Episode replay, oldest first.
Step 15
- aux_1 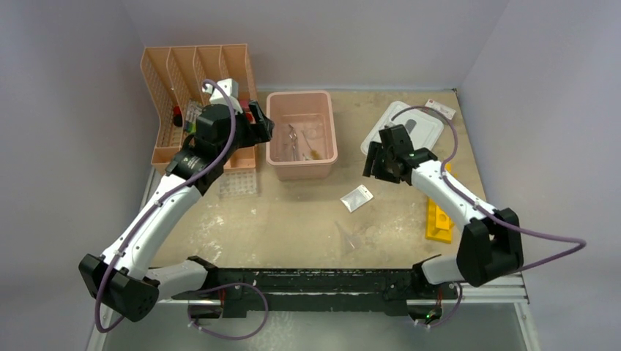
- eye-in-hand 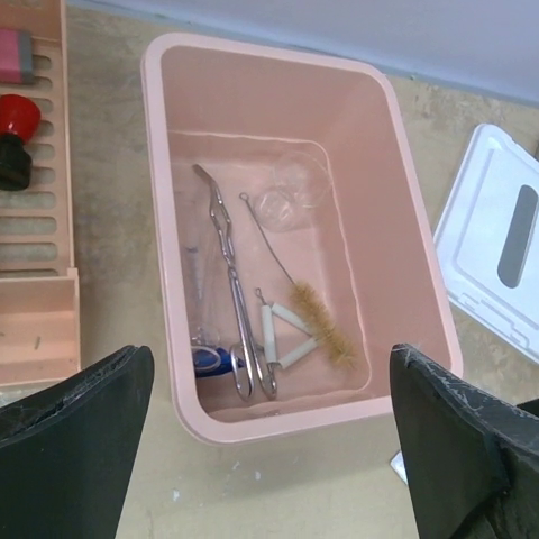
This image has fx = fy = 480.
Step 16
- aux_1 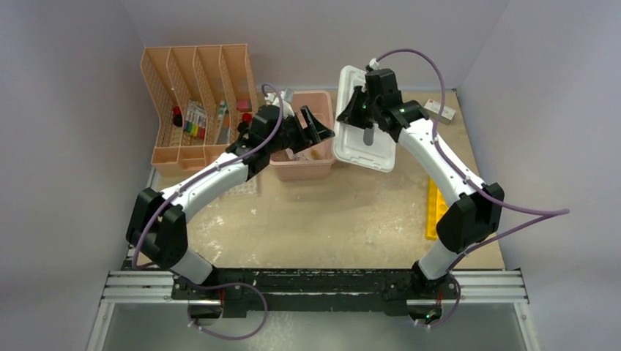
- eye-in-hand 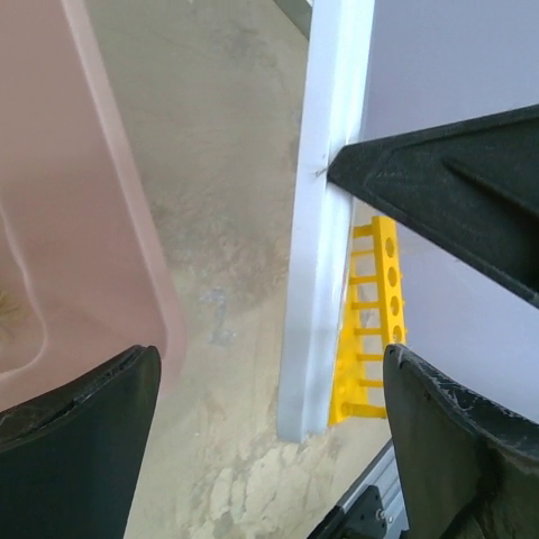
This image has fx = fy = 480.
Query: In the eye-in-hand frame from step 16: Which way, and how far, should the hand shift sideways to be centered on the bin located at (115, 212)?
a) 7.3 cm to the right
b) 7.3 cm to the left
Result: b
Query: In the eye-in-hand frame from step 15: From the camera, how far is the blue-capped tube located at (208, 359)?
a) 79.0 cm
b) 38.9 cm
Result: b
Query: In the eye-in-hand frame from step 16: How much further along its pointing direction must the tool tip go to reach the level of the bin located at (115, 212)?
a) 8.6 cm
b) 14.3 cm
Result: a
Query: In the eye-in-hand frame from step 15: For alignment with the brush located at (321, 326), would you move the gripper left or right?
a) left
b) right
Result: b
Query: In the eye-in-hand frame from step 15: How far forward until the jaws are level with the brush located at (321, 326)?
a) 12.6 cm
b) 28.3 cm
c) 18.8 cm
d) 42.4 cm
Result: c
